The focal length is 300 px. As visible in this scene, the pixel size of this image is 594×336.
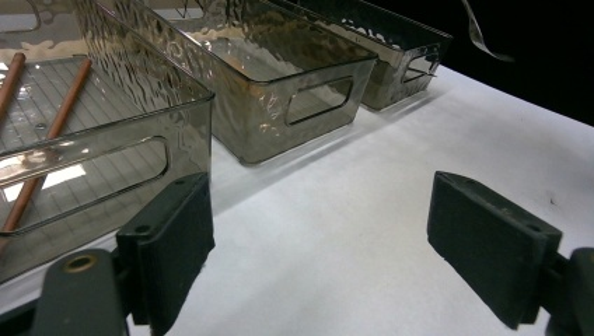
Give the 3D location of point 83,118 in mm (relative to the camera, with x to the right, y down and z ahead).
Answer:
(-181, -42, 257)

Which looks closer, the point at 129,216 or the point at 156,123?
the point at 156,123

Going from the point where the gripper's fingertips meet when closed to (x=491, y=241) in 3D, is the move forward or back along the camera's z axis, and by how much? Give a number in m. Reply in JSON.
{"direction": "back", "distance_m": 0.038}

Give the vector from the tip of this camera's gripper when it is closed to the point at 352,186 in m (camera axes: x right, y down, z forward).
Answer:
(0.038, 0.010, 0.145)

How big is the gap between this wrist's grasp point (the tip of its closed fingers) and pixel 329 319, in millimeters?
97

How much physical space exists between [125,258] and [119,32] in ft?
0.825

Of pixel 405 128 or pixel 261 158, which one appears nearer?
pixel 261 158

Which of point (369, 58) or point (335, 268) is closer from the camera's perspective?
point (335, 268)

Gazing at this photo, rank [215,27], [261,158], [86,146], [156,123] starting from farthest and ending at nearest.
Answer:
[215,27]
[261,158]
[156,123]
[86,146]

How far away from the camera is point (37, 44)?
30.8 centimetres

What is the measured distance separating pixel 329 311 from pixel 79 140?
0.154 meters

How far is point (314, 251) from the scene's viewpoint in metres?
0.201

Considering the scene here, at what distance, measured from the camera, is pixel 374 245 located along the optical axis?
0.214 meters

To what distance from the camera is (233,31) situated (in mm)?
440

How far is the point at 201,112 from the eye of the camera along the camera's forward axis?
0.582 feet

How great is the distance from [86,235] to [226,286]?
3.28 inches

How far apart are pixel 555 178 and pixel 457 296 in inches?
9.18

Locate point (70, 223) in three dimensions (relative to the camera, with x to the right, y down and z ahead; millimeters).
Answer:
(-117, 29, 157)

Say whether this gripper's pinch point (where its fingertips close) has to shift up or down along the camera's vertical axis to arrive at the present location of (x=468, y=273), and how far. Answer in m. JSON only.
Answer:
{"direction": "down", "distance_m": 0.023}

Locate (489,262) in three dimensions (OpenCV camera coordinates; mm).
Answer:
(49, 24, 76)

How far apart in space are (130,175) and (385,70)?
0.274 meters

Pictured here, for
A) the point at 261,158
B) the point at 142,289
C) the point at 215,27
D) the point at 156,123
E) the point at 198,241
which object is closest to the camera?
the point at 142,289

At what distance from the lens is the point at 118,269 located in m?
0.066

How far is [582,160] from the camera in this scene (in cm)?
36.9

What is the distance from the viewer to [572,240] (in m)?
0.256

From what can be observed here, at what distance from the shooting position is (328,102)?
358mm

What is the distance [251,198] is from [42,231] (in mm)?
121
